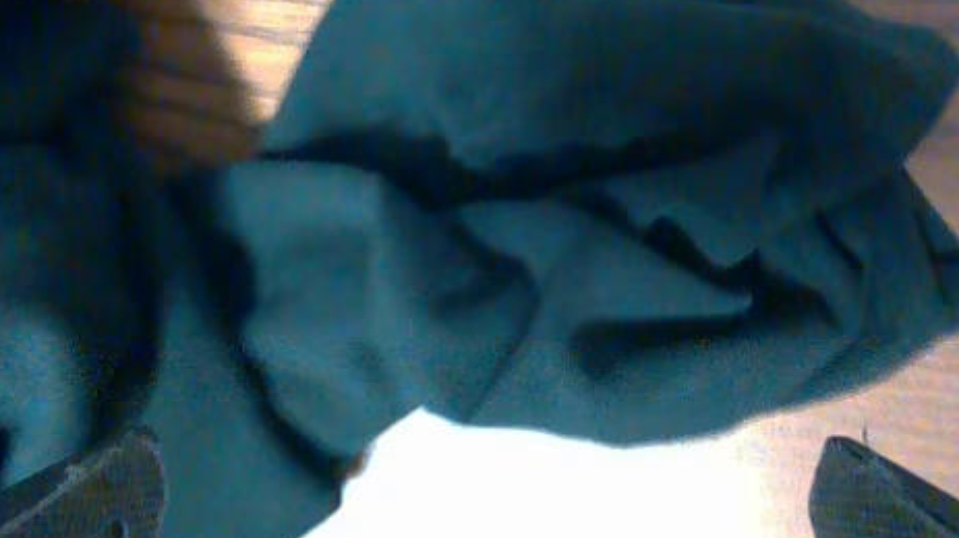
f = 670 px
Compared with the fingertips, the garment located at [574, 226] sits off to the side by twenty millimetres right.
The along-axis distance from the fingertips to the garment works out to seventy-six millimetres.
